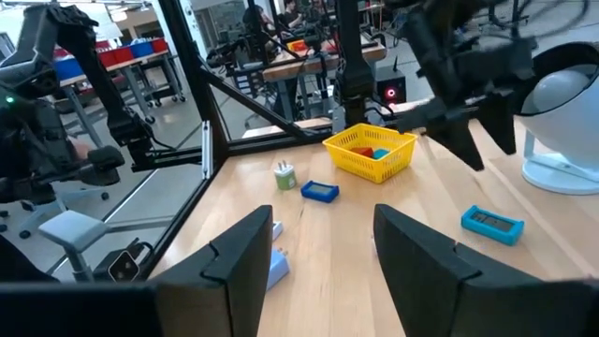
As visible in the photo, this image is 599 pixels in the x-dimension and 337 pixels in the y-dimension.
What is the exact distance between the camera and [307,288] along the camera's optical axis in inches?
14.83

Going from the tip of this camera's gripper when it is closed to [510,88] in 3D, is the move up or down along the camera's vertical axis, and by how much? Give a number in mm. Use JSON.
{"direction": "up", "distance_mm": 111}

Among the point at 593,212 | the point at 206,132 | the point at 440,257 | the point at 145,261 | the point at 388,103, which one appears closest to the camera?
the point at 440,257

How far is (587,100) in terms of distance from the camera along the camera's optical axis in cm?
34.6

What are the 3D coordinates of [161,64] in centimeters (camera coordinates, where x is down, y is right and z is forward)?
(-172.5, -230.3, 507.8)

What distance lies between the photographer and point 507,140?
0.381 metres

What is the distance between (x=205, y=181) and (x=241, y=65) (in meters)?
1.628

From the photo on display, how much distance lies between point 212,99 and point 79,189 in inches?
113.39

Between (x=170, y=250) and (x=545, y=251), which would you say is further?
(x=170, y=250)

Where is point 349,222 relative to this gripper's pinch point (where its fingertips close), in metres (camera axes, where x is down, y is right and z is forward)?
(0.068, 0.069, 0.364)

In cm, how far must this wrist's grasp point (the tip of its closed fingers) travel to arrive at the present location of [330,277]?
30.3

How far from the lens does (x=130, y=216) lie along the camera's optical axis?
2.405 metres

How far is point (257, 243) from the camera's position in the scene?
0.263 feet

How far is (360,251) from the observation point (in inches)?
16.28

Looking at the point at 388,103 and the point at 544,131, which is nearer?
the point at 544,131

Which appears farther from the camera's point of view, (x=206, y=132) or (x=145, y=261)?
(x=206, y=132)

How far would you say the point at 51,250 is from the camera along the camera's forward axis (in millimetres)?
2231

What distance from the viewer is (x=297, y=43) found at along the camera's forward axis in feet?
7.870

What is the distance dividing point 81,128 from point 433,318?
462.6 centimetres

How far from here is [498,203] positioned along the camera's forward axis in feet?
1.432

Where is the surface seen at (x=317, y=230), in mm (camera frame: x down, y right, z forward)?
(99, 30, 471)

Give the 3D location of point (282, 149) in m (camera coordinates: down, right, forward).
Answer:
(-0.045, -0.042, 0.795)

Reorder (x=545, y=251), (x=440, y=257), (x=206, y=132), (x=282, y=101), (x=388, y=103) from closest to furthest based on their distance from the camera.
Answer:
(x=440, y=257) < (x=545, y=251) < (x=206, y=132) < (x=282, y=101) < (x=388, y=103)

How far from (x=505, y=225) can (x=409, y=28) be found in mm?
279

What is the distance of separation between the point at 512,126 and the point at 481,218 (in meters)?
0.123

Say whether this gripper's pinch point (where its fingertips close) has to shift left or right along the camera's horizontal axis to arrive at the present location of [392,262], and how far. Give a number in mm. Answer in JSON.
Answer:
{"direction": "right", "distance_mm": 17}

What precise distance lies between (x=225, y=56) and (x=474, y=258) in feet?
7.177
